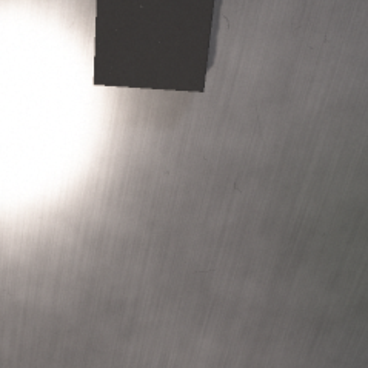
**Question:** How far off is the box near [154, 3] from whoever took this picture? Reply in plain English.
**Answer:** The z-distance from the camera to the box near [154, 3] is 29.5 centimetres.

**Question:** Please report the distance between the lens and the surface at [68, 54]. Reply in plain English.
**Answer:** The surface at [68, 54] sits 32.4 centimetres from the camera.

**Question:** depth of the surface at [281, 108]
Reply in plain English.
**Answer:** As far as I can tell, the surface at [281, 108] is 34.3 centimetres from the camera.

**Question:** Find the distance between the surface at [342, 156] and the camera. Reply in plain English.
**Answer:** The distance from the camera to the surface at [342, 156] is 35.7 centimetres.

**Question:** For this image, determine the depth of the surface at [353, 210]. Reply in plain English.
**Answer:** The distance between the camera and the surface at [353, 210] comes out to 37.2 centimetres.

